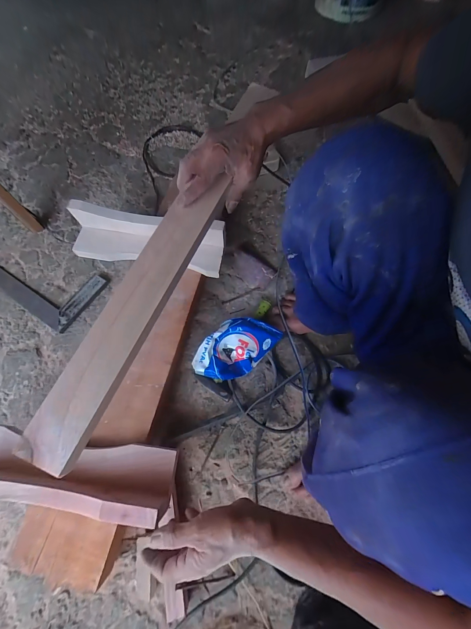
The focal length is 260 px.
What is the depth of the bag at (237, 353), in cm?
56.8
